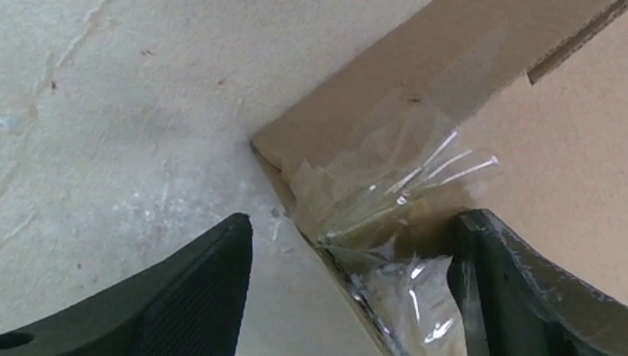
Between pixel x=467, y=104 and pixel x=97, y=233, the one lying at greater depth is pixel x=97, y=233.
Between pixel x=332, y=258 and pixel x=281, y=45, the one lying at greater depth is pixel x=281, y=45.
Between pixel x=445, y=153 and pixel x=168, y=199, the one lying at greater depth is pixel x=168, y=199.
